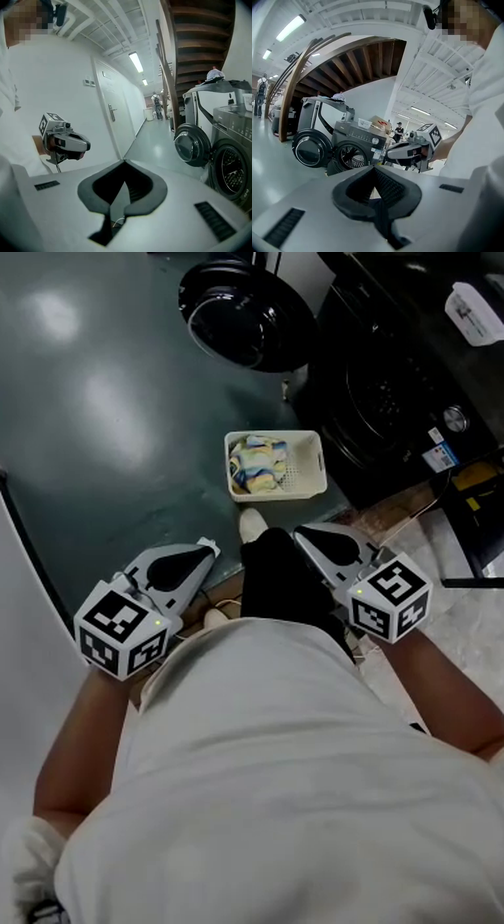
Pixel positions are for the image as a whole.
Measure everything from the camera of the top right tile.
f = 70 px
Depth estimate for the spot at pixel (372, 89), please. (Unit: feet) A rough figure will do.
Around 7 feet.
What's nearer the camera in this picture, the drum at pixel (354, 158) or the spot at pixel (364, 129)?
The spot at pixel (364, 129) is closest.
The spot at pixel (309, 107) is how far from the camera? (Unit: feet) A rough figure will do.
Looks like 3 feet.
Is it the case that the spot at pixel (422, 102) is closer to the camera than the spot at pixel (365, 87)? (yes/no)
no
What's the front-to-back distance from the spot at pixel (402, 105) to the spot at pixel (411, 123), relative to the camera? (Unit: feet) A rough figure will do.
The spot at pixel (411, 123) is farther by 3 feet.
How far is the drum at pixel (354, 158) to the spot at pixel (309, 107)? (Unit: feet) A rough figure will do.
approx 4 feet
